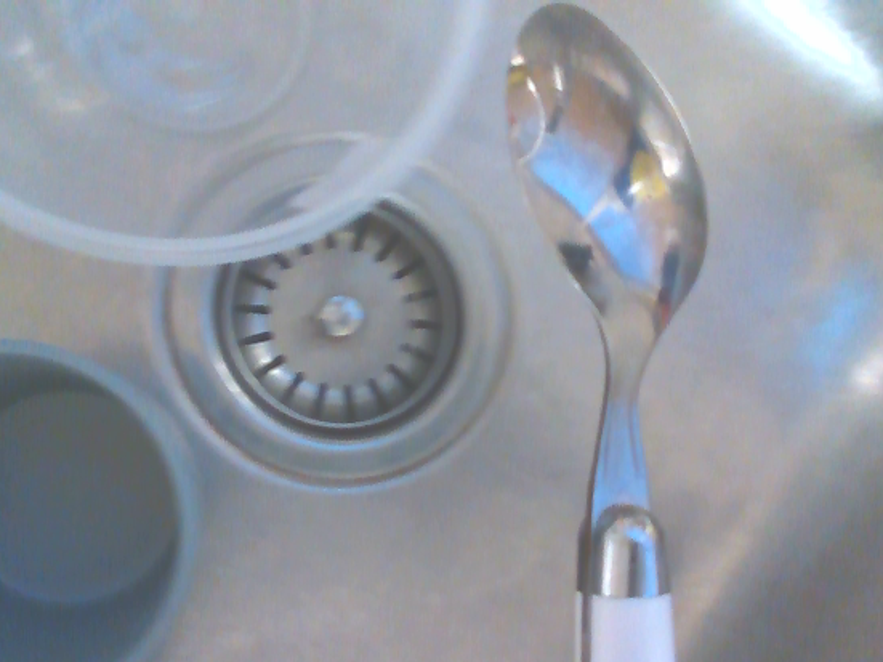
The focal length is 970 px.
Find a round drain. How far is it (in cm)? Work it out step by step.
Pixel: (340, 324)
Edge pixels: (236, 376), (455, 289)
Apparent size = √((455 - 236)² + (376 - 289)²) = 236 px
True size ≈ 7.8 cm
Distance from the camera = focal length · true size / apparent size = 970 · 7.8 / 236 = 32.1 cm
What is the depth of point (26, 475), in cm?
29.8
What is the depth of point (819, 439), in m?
0.329
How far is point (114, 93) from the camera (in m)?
0.306
